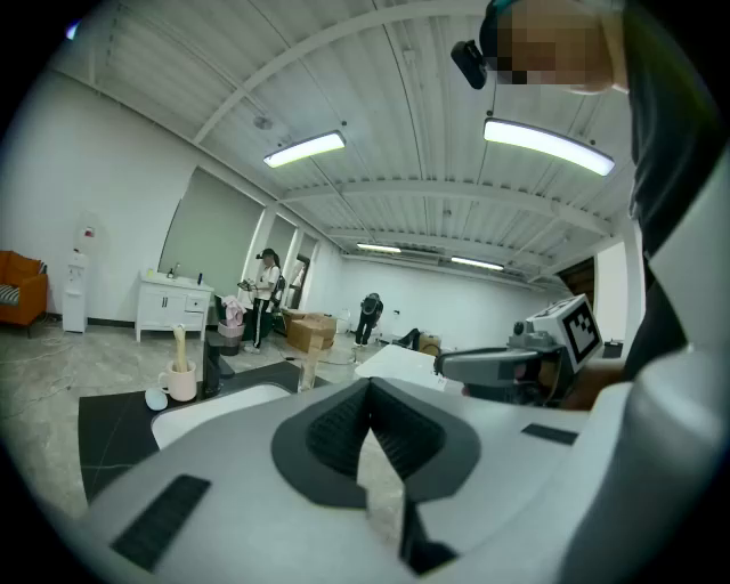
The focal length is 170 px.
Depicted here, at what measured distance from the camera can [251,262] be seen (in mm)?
3053

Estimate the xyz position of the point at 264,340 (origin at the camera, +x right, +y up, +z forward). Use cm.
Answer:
(-184.3, -86.8, 282.9)

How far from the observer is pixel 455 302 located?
4385 mm

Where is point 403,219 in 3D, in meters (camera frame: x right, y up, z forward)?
(0.783, 1.502, 3.294)

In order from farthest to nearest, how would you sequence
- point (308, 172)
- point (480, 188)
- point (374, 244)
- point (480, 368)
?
1. point (374, 244)
2. point (308, 172)
3. point (480, 188)
4. point (480, 368)

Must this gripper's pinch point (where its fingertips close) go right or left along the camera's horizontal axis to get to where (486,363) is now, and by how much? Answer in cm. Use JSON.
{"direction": "right", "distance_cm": 12.0}

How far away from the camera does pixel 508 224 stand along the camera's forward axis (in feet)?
7.443

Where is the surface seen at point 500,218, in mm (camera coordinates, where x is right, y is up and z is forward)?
(2203, 1220, 2239)

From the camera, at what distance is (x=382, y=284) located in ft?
16.900

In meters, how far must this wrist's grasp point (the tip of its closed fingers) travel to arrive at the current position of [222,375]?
0.464

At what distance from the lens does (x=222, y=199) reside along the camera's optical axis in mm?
2264

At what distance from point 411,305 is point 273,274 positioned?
3.675 m

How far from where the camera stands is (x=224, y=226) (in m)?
2.437

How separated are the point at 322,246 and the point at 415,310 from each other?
325.2cm

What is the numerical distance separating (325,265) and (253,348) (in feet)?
11.146

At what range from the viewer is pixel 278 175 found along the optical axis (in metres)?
2.526

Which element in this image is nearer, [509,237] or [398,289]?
[509,237]

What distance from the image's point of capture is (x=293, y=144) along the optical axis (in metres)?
1.465

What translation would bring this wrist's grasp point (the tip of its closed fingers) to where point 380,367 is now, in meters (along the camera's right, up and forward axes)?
(0.145, -0.677, 1.484)

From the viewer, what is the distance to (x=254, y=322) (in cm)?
222.2

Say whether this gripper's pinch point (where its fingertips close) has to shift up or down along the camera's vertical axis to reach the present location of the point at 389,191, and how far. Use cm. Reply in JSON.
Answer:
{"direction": "up", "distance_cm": 151.5}

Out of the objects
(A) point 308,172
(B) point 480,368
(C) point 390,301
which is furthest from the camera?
(C) point 390,301

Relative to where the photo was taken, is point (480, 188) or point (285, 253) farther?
point (285, 253)

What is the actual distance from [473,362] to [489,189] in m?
2.580

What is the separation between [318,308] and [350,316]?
3.388 ft

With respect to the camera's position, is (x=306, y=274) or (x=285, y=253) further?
(x=306, y=274)

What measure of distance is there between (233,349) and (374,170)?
10.313 ft
